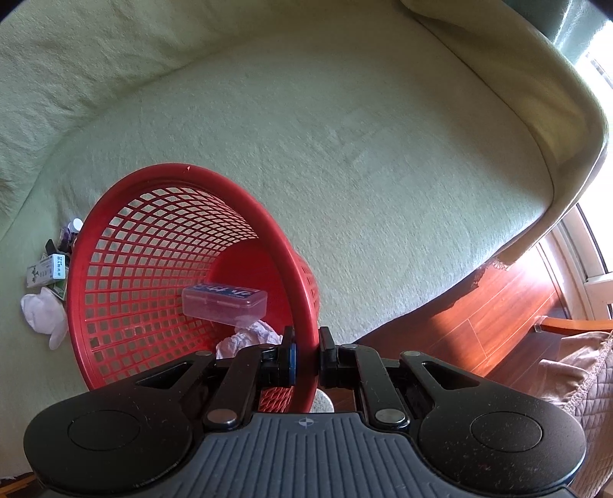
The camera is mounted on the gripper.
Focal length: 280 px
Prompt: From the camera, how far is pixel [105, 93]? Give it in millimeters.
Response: 352 millimeters

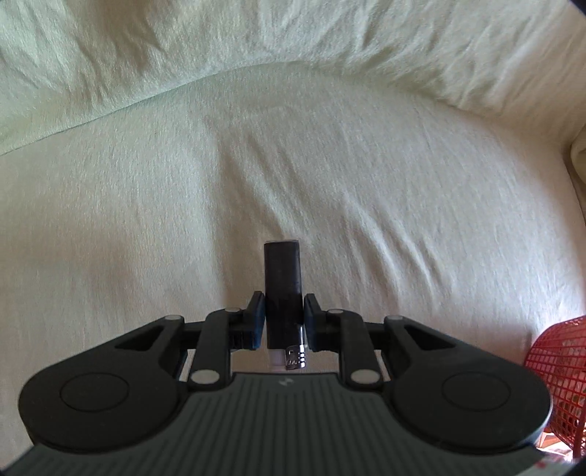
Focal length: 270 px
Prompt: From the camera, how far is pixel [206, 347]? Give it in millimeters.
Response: 75 millimeters

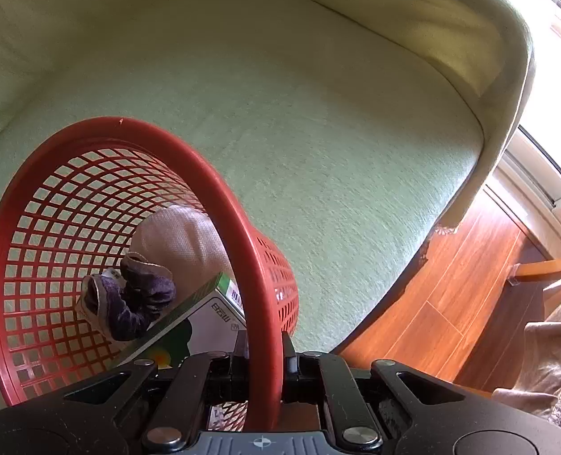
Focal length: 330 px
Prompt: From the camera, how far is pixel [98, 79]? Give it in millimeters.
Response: 395 millimeters

